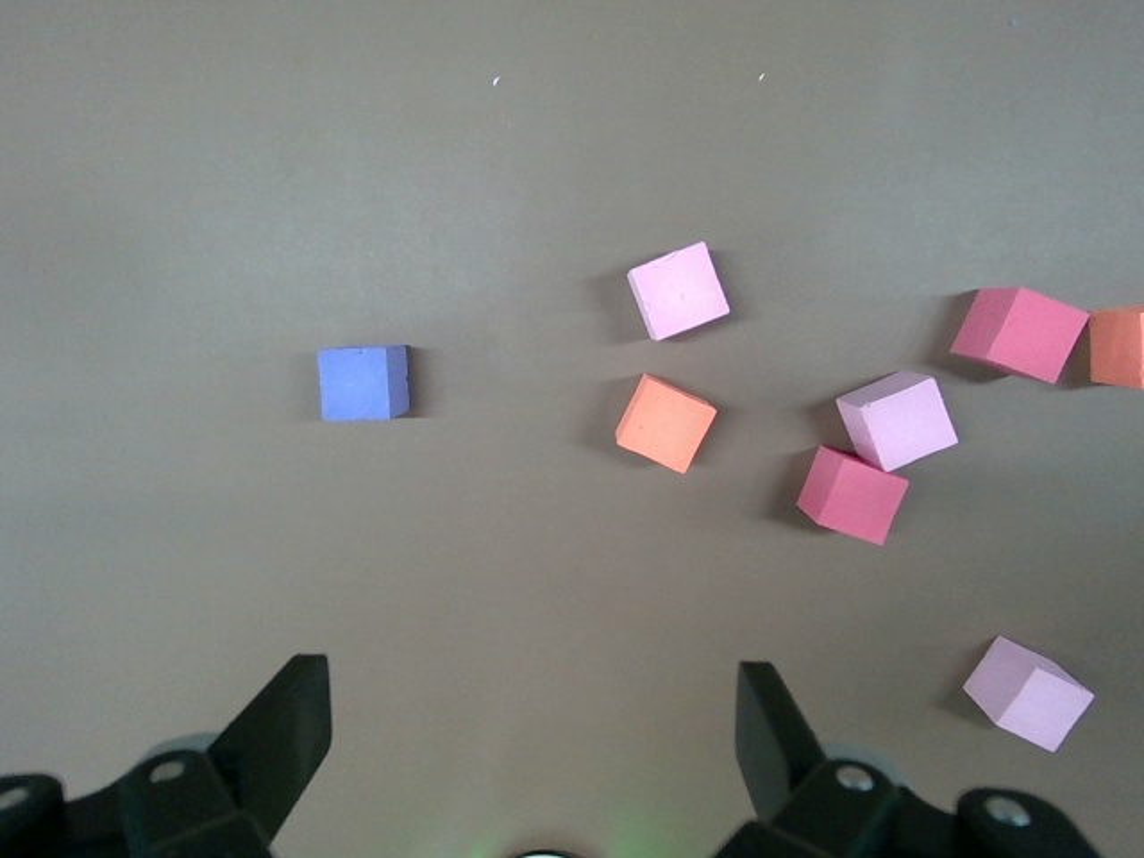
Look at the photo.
### The pink block at pixel x=896, y=419: how wide?
1. 4.7 cm 2. 13.0 cm 3. 7.8 cm
3

### What's the distance from my viewpoint to the pink block at pixel x=896, y=419?
1. 55.8 cm 2. 87.0 cm 3. 135.4 cm
1

### How far apart are the pink block at pixel x=896, y=419 and the light pink cube at pixel x=1023, y=689 in real space, point to point?
1. 50.8 cm 2. 26.9 cm 3. 14.2 cm
2

